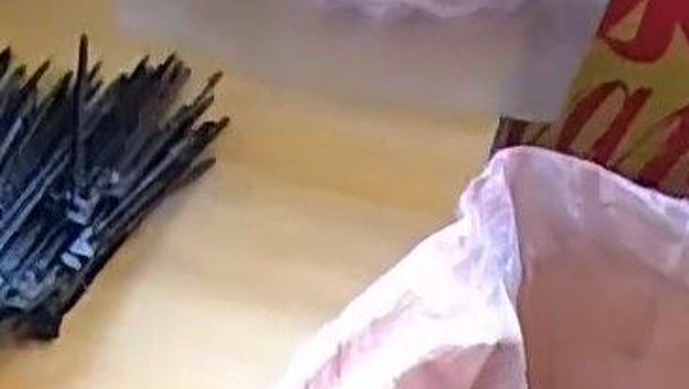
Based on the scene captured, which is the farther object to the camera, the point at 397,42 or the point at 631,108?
the point at 631,108

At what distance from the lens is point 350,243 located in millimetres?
508

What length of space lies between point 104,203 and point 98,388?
0.08 m

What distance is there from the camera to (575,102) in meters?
0.88

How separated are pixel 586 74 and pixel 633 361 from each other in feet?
1.17

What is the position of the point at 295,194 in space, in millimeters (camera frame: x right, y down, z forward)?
(-23, 0, 535)

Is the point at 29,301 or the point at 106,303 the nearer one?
the point at 29,301

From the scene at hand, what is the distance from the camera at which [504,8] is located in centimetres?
72.5

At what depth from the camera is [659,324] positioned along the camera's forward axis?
1.728 feet

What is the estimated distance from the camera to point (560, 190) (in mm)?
525

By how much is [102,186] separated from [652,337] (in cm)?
26.1

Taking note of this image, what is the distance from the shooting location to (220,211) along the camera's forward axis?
0.53 m

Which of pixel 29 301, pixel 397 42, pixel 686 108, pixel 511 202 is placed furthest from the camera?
pixel 686 108

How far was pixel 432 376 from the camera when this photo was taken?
15.16 inches

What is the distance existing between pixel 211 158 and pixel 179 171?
0.104ft

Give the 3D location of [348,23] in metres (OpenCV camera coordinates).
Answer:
(0.002, -0.106, 0.704)

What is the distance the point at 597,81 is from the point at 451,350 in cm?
51.8

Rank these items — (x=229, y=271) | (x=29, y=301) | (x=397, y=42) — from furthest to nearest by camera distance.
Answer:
1. (x=397, y=42)
2. (x=229, y=271)
3. (x=29, y=301)

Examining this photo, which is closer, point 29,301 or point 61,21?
point 29,301

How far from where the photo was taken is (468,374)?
41.3cm

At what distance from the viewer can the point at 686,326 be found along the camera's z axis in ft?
1.72

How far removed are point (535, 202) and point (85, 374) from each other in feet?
0.74

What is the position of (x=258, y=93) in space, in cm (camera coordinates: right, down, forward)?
(-4.7, -5.5, 61.4)
